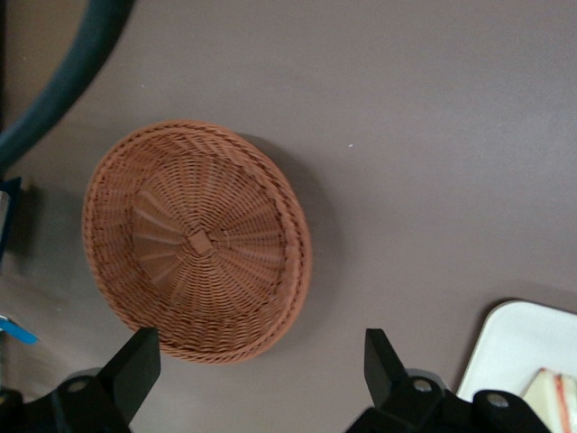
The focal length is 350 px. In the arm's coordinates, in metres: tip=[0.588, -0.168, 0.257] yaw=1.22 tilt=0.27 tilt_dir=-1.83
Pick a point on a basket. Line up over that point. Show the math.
Basket: pixel (198, 239)
Where the gripper would land: (337, 225)
Offset right in the picture ~ -0.170 m
Offset up in the picture ~ -0.023 m
Picture right, in the arm's axes = (cos(yaw), sin(yaw)) = (cos(1.22), sin(1.22)) = (0.344, 0.939)
Picture up, in the arm's axes = (-sin(yaw), cos(yaw)) = (-0.939, 0.344)
Move = offset right * picture right + offset up * picture up = -0.170 * (0.344, 0.939) + (-0.023) * (-0.939, 0.344) = (-0.037, -0.168) m
New position = tip + move = (0.588, -0.168) + (-0.037, -0.168) = (0.551, -0.336) m
Length of the move = sqrt((-0.037)**2 + (-0.168)**2) = 0.172 m
Already lined up (within 0.02 m)? 0.172 >= 0.02, so no
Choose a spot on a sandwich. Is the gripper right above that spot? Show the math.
Sandwich: pixel (554, 397)
Where the gripper would land: (337, 225)
Offset right in the picture ~ 0.241 m
Offset up in the picture ~ -0.182 m
Picture right, in the arm's axes = (cos(yaw), sin(yaw)) = (cos(1.22), sin(1.22)) = (0.344, 0.939)
Picture up, in the arm's axes = (-sin(yaw), cos(yaw)) = (-0.939, 0.344)
Move = offset right * picture right + offset up * picture up = 0.241 * (0.344, 0.939) + (-0.182) * (-0.939, 0.344) = (0.254, 0.164) m
New position = tip + move = (0.588, -0.168) + (0.254, 0.164) = (0.842, -0.004) m
Length of the move = sqrt(0.254**2 + 0.164**2) = 0.302 m
Lined up (within 0.02 m)? 0.302 >= 0.02, so no
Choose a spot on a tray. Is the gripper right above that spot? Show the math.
Tray: pixel (523, 338)
Where the gripper would land: (337, 225)
Offset right in the picture ~ 0.205 m
Offset up in the picture ~ -0.117 m
Picture right, in the arm's axes = (cos(yaw), sin(yaw)) = (cos(1.22), sin(1.22)) = (0.344, 0.939)
Picture up, in the arm's axes = (-sin(yaw), cos(yaw)) = (-0.939, 0.344)
Move = offset right * picture right + offset up * picture up = 0.205 * (0.344, 0.939) + (-0.117) * (-0.939, 0.344) = (0.180, 0.152) m
New position = tip + move = (0.588, -0.168) + (0.180, 0.152) = (0.768, -0.016) m
Length of the move = sqrt(0.180**2 + 0.152**2) = 0.236 m
Lined up (within 0.02 m)? 0.236 >= 0.02, so no
